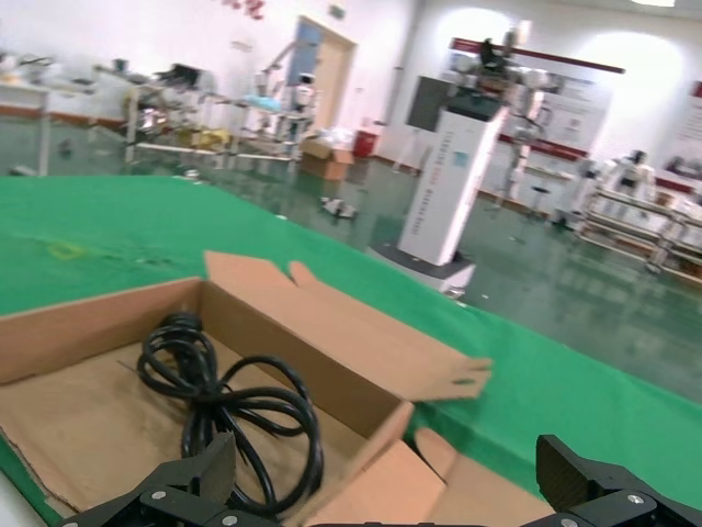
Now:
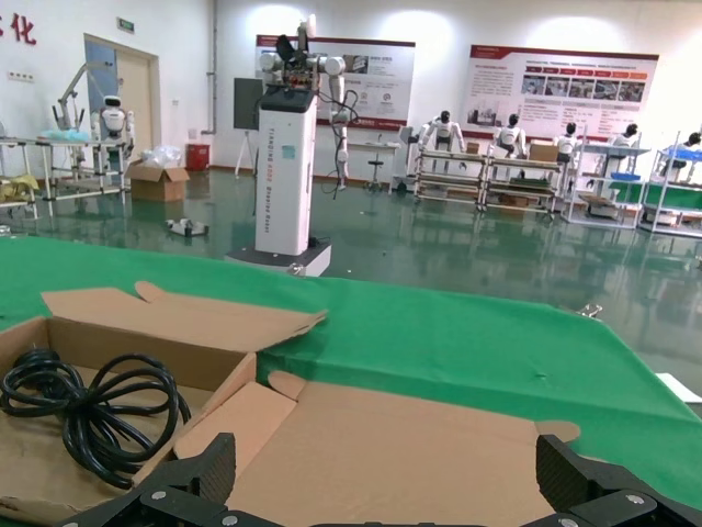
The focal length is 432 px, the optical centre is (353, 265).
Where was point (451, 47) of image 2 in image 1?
[670, 81]
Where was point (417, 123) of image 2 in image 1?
[601, 158]
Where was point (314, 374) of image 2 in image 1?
[467, 446]
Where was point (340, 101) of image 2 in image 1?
[530, 118]
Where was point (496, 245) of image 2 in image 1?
[658, 315]
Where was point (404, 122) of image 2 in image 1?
[585, 153]
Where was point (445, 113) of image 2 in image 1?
[639, 153]
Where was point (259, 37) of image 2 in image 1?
[456, 40]
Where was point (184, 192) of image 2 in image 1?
[344, 174]
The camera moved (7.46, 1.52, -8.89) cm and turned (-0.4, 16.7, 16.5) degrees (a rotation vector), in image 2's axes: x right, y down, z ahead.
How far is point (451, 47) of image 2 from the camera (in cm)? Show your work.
Same point in image 1: (670, 81)
Lens distortion: small
Without the rotation = (670, 81) rotated by (0.4, -16.7, -16.5) degrees = (455, 46)
Shift in x = 455 - 451 = 4 px, too small to triangulate
Depth ≈ 602.4 cm
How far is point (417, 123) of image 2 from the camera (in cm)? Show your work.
Same point in image 1: (601, 158)
Lens distortion: small
Without the rotation = (601, 158) rotated by (0.4, -16.7, -16.5) degrees = (420, 123)
Shift in x = 420 - 417 = 3 px, too small to triangulate
Depth ≈ 633.5 cm
